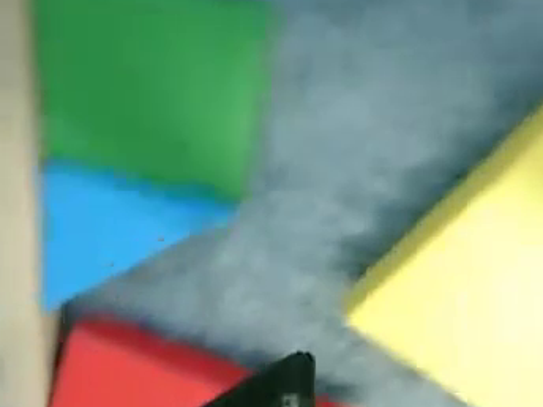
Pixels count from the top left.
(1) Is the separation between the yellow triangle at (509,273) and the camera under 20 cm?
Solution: Yep.
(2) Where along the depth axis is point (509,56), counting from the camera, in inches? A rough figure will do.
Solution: The depth is 4 in.
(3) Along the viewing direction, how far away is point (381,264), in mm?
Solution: The camera is 135 mm from point (381,264).
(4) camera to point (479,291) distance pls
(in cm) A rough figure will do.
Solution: Looks like 13 cm.
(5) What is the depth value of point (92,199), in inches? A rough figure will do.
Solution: Roughly 5 in.
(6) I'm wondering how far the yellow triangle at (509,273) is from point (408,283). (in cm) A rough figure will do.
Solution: Straight line: 2 cm.
